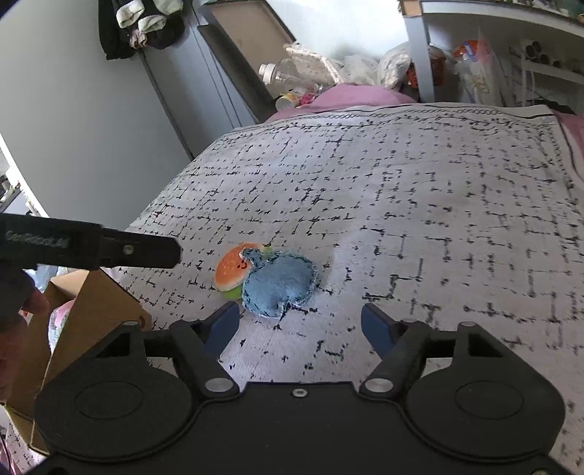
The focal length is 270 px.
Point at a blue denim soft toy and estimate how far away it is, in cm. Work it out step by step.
Pixel: (280, 281)
Opposite edges: (243, 281), (315, 287)
Apparent size = sqrt((315 - 243)**2 + (287 - 281)**2) = 72 px
True size ~ 6.1 cm
Depth = focal length * true size / apparent size = 270 * 6.1 / 72 = 22.9 cm
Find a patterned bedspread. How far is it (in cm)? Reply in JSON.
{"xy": [442, 215], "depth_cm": 23.7}
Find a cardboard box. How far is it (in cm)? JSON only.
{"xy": [102, 304], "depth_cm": 21.1}
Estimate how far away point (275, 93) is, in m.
0.753
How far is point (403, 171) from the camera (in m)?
0.307
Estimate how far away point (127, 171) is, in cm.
125.4
